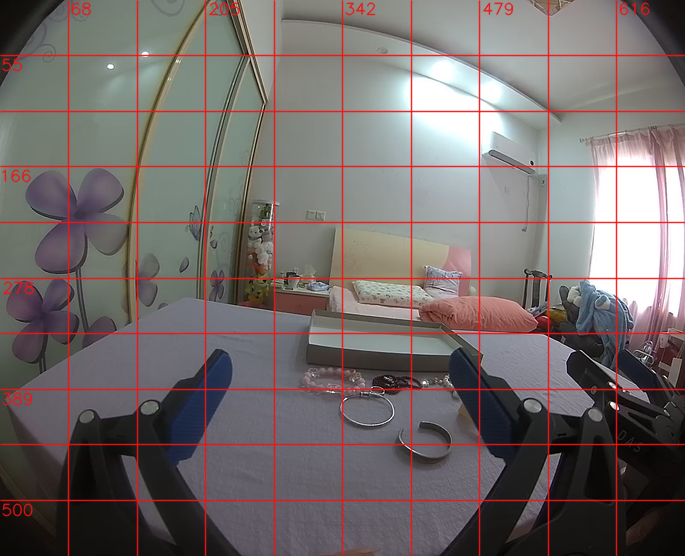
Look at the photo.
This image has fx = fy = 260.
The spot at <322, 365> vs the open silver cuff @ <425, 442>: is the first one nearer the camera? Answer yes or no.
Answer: No
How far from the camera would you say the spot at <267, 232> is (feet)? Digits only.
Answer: 7.3
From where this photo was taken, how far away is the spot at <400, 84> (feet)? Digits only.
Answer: 7.6
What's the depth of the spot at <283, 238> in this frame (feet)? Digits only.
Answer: 8.1
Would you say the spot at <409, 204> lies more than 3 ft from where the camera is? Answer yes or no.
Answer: Yes
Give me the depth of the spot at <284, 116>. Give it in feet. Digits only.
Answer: 7.4
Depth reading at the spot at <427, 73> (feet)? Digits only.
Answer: 7.3
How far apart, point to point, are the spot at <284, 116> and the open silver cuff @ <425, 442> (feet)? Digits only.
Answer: 9.2
